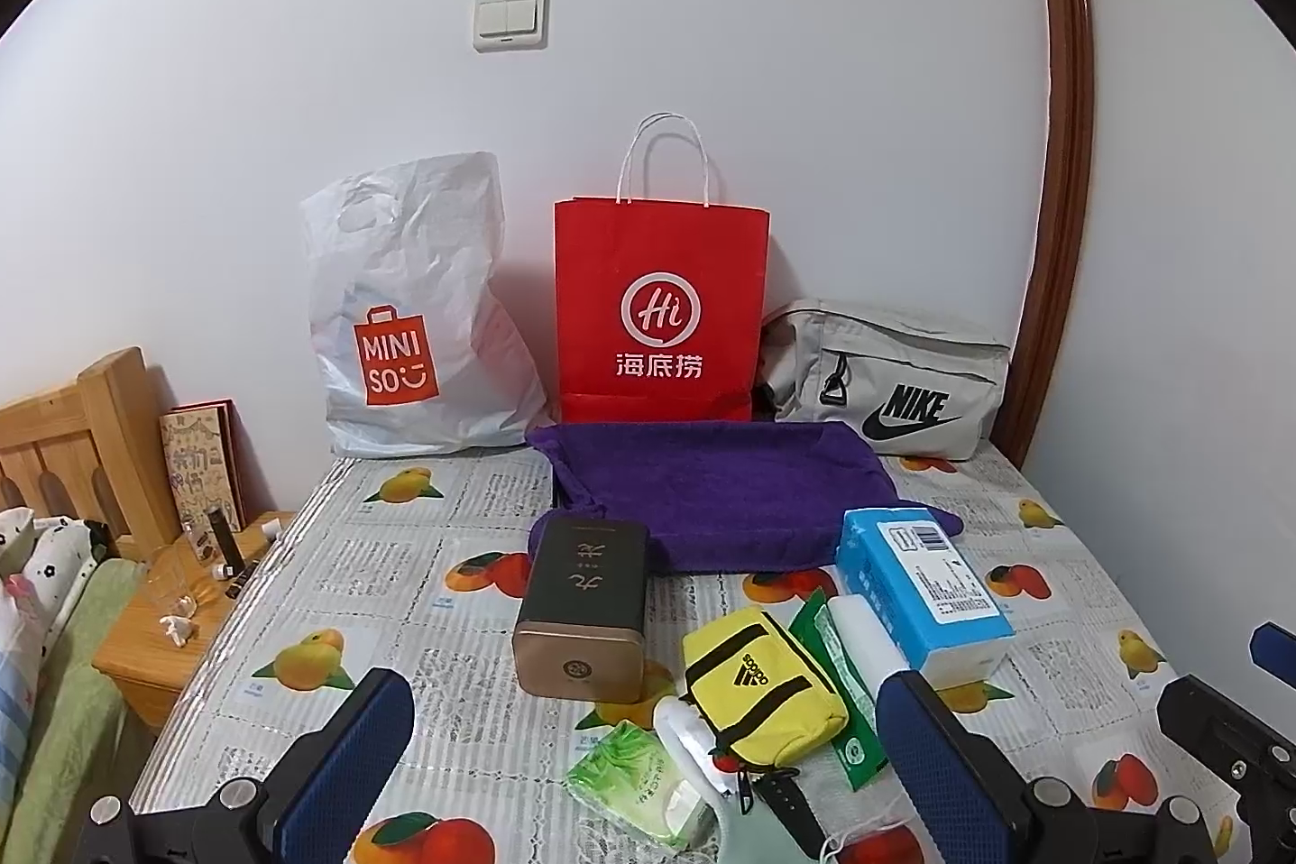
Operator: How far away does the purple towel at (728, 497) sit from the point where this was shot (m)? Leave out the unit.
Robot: 0.553
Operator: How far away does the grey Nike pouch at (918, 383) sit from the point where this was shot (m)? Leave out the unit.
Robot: 0.611
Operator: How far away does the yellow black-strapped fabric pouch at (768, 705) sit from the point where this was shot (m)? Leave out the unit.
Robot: 0.288
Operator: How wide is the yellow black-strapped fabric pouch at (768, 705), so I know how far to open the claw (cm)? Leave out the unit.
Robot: 7.1
